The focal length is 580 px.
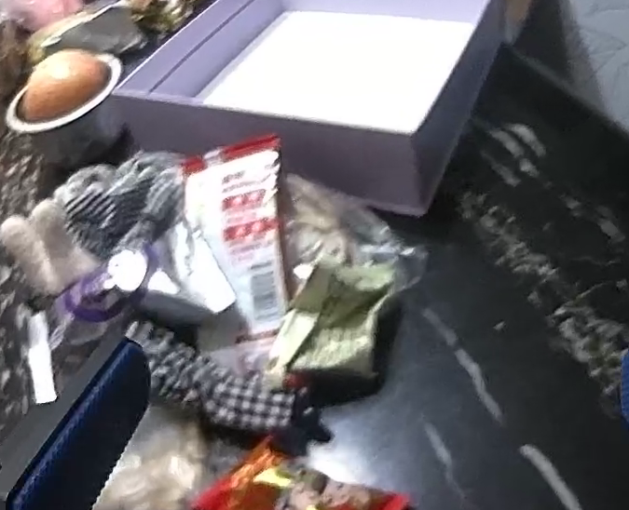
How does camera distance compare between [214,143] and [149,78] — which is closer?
[214,143]

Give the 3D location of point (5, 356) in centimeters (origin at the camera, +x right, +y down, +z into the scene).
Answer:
(-19.1, 6.8, 31.4)

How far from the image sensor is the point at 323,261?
0.813ft

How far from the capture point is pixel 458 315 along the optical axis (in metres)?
0.275

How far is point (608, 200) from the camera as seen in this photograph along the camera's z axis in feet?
0.978

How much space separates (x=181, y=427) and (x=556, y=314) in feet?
0.618

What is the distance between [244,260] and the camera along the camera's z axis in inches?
11.16

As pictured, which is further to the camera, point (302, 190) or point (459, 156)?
point (459, 156)

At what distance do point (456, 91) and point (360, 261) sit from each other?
124mm

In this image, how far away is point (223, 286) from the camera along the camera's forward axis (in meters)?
0.269

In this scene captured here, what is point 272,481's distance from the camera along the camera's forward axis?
20.9cm

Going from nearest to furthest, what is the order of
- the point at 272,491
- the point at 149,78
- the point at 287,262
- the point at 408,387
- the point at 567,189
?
the point at 272,491 < the point at 408,387 < the point at 287,262 < the point at 567,189 < the point at 149,78

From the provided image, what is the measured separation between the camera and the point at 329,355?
250 millimetres

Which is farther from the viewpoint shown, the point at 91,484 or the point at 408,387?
the point at 408,387

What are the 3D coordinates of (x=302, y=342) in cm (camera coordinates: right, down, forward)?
(-0.6, 3.9, 25.3)

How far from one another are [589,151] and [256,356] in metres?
0.235

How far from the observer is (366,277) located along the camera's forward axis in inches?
10.41

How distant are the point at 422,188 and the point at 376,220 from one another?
0.033m

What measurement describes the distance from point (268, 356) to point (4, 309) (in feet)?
0.649

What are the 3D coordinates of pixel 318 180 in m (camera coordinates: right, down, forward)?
(0.002, -0.044, 0.336)

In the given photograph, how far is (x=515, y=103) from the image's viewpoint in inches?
14.58

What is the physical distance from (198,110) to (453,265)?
0.178 meters

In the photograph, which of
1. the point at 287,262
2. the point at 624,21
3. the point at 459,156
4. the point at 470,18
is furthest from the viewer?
the point at 624,21
